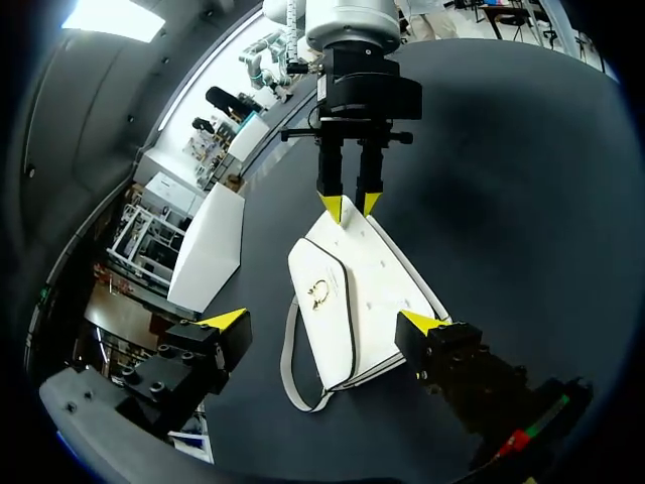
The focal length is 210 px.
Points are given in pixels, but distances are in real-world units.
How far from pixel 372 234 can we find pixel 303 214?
25.3 centimetres

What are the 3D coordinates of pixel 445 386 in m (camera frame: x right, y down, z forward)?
(0.043, 0.051, 0.052)

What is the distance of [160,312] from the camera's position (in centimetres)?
252.6

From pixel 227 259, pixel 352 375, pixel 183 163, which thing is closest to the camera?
pixel 352 375

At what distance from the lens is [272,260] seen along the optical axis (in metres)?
0.454

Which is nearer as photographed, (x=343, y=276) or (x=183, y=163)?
(x=343, y=276)

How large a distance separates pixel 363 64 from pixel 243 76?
5.519 m

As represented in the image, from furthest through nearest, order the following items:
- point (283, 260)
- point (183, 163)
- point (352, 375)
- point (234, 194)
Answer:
1. point (183, 163)
2. point (234, 194)
3. point (283, 260)
4. point (352, 375)

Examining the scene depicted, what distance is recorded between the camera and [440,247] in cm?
21.2

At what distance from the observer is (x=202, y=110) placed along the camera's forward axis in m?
4.007

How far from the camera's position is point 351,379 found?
0.157 meters

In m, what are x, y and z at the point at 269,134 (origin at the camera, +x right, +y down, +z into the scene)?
(-0.343, -0.692, 1.246)

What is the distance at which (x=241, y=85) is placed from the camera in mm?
3840

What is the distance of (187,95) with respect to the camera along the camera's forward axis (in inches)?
141.50

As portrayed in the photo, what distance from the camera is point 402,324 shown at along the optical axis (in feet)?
0.337

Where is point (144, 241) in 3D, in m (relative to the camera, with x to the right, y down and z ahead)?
(-3.141, 0.017, 2.816)

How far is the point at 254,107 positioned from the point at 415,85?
5.146m

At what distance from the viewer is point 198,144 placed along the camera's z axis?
14.758 ft

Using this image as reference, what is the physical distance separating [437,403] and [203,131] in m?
5.997

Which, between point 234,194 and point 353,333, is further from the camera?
point 234,194

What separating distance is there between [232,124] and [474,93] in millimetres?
5506

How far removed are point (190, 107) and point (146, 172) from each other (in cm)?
204.9

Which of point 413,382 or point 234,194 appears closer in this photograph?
point 413,382
